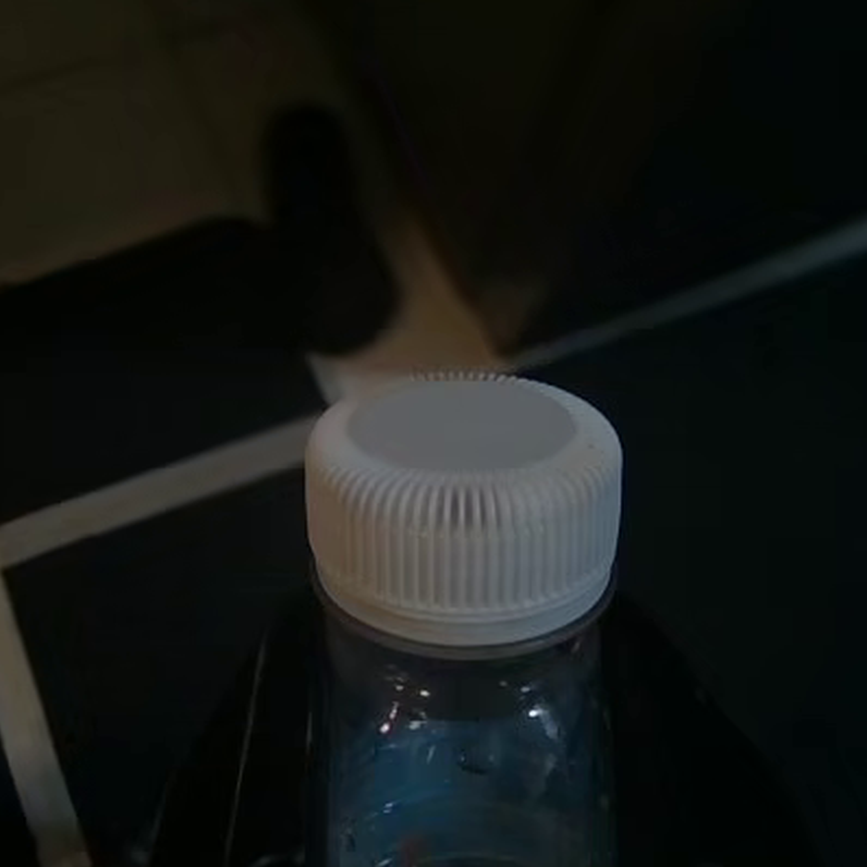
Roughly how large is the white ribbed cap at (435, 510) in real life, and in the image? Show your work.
Real size ~ 2.8 cm
Edge pixels: (308, 510), (619, 510)
Apparent size = 619 - 308 = 311 px
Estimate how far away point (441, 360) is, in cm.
61.1
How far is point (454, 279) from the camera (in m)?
0.611
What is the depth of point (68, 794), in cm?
52.8
